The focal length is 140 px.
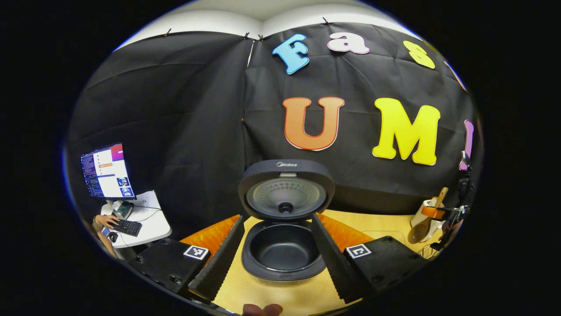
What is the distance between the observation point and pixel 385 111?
401 millimetres

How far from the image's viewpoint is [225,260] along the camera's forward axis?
0.236ft

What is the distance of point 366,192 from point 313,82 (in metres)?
0.653

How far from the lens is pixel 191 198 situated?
0.740 meters

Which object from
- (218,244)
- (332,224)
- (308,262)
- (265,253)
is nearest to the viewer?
(218,244)

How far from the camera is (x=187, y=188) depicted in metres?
0.717

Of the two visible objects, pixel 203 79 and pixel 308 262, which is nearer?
pixel 308 262

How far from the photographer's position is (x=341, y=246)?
0.076 m

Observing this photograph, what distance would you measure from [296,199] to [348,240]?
254mm

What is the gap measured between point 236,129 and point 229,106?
6.96 inches

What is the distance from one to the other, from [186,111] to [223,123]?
25.2 cm

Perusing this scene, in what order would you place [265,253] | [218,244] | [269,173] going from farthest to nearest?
[265,253], [269,173], [218,244]

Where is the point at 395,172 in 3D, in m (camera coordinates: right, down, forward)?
(0.481, 0.062, 0.428)

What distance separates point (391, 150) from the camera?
0.424 m

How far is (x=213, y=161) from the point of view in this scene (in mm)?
783

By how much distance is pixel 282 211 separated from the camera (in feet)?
1.138

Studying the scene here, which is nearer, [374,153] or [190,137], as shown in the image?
[374,153]

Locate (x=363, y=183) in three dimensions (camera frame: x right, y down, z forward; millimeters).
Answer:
(363, 116, 518)

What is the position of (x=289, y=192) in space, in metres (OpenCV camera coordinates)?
(0.023, 0.085, 0.313)

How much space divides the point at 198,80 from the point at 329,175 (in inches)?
34.75

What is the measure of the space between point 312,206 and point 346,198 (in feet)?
1.101

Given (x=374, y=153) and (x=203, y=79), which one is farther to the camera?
(x=203, y=79)

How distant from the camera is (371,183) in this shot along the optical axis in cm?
49.6
